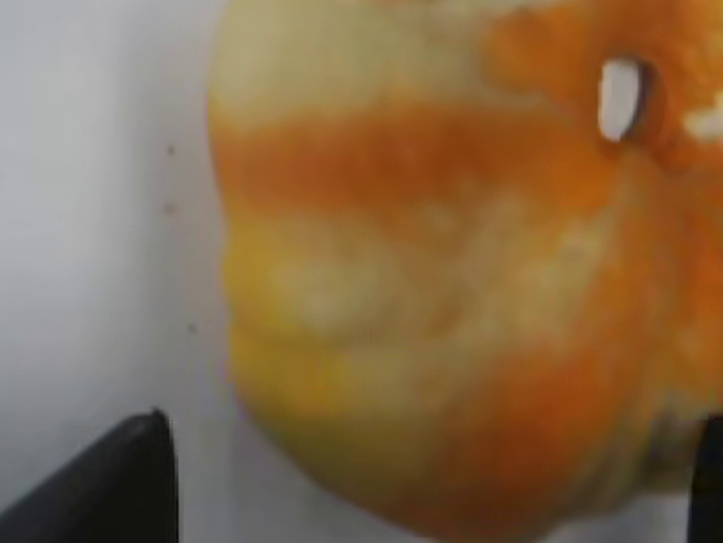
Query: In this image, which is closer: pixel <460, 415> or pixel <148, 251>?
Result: Pixel <460, 415>
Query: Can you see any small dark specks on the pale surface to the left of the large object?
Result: Yes, a few small specks.
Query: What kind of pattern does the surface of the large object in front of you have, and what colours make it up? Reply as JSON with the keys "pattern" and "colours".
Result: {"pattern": "uneven blotches and bands", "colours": ["orange", "yellow", "cream"]}
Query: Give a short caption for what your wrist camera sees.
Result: Rounded object on a pale surface, near dark gripper tips
